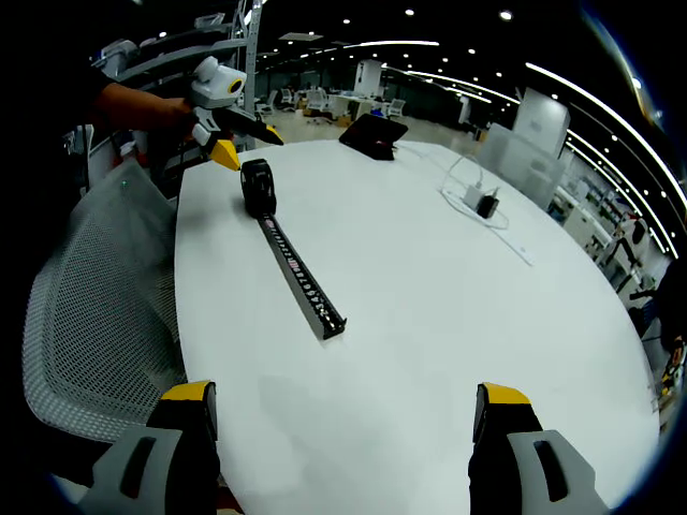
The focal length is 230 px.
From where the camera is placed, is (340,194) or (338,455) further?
(340,194)

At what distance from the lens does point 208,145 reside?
0.201 meters

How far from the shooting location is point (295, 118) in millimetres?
3689

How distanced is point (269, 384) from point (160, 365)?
0.113 metres

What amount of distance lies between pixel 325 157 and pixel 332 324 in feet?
1.559

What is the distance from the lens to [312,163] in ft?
1.640

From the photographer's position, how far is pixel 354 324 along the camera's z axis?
0.762 feet

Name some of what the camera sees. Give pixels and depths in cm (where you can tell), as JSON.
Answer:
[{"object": "grey mesh chair", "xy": [97, 311]}, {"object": "blade", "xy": [295, 275], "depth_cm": 25.7}, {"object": "case", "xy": [258, 185], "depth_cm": 32.2}]

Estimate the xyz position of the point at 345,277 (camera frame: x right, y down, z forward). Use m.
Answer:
(0.000, 0.006, 0.274)

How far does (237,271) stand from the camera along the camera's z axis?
10.21 inches

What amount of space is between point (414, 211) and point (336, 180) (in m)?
0.170

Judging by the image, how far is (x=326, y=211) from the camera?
14.17 inches

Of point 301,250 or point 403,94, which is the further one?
point 403,94

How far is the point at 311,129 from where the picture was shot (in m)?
3.194

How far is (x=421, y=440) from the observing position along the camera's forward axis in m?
0.156

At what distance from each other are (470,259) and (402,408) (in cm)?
25.6

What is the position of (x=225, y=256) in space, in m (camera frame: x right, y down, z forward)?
(-0.159, -0.021, 0.274)

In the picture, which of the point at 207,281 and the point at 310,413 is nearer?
the point at 310,413
